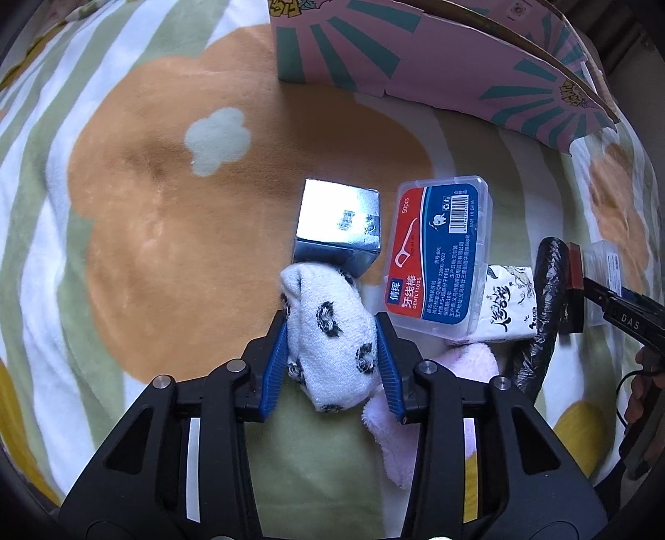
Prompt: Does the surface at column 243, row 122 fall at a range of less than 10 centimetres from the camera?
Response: nope

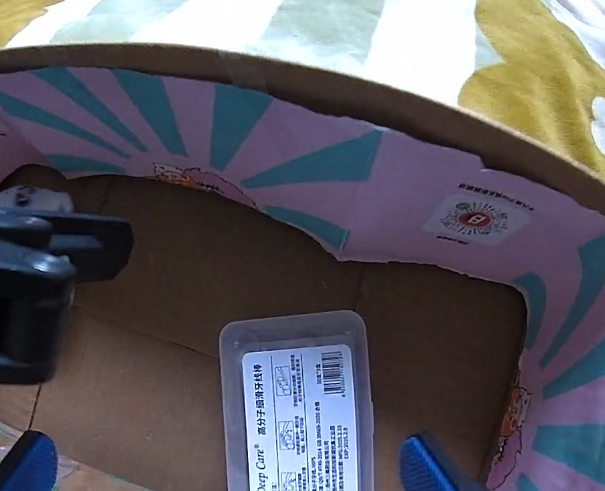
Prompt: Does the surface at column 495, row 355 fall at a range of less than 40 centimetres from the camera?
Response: yep

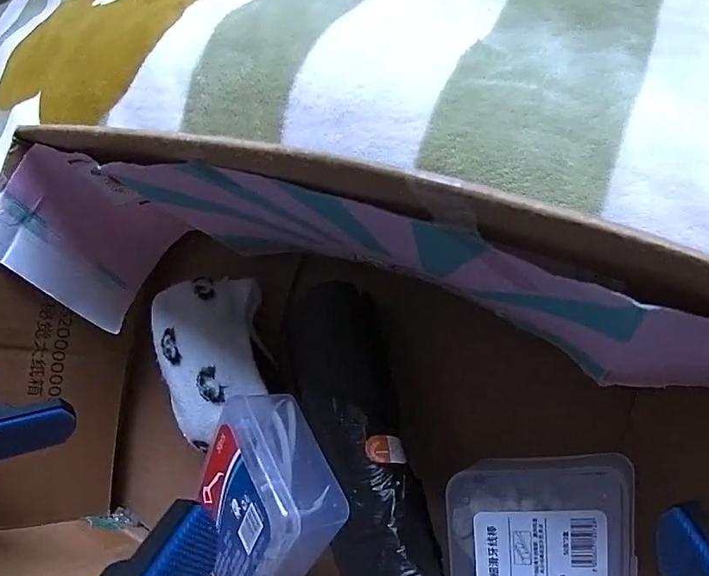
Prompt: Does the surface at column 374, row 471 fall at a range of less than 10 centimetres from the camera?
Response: nope

